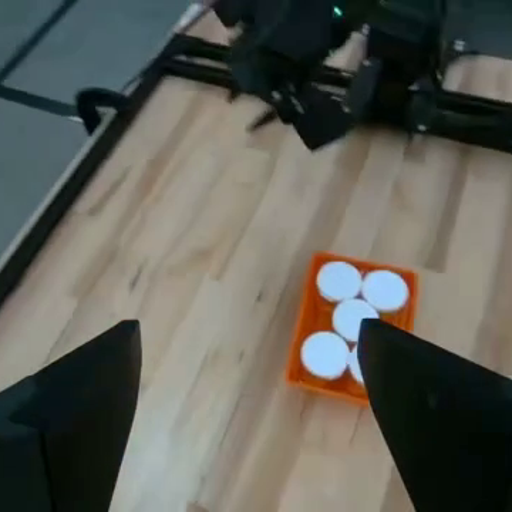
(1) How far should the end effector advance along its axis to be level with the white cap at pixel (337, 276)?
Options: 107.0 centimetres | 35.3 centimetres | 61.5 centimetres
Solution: 35.3 centimetres
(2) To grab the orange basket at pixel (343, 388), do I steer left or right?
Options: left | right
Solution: right
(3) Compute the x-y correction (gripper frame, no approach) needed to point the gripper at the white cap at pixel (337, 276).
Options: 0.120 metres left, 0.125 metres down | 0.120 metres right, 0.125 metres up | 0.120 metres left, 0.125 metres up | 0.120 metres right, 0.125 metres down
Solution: 0.120 metres right, 0.125 metres down
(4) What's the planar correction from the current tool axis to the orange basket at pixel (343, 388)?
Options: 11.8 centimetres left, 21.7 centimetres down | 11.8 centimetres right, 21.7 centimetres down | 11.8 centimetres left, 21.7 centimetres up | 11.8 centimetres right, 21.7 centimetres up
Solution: 11.8 centimetres right, 21.7 centimetres down
